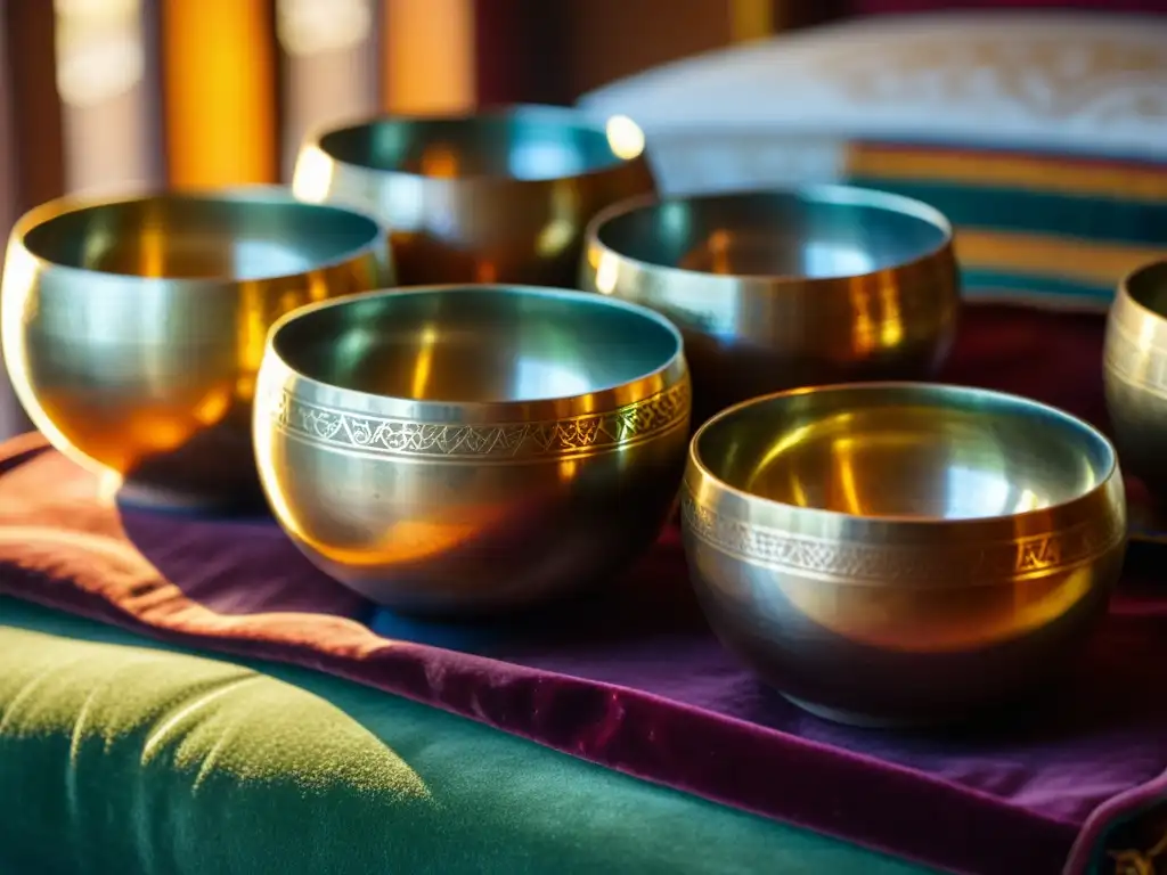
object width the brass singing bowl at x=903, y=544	5.0 inches
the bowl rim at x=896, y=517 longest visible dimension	5.0 inches
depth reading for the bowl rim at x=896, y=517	30.3 inches
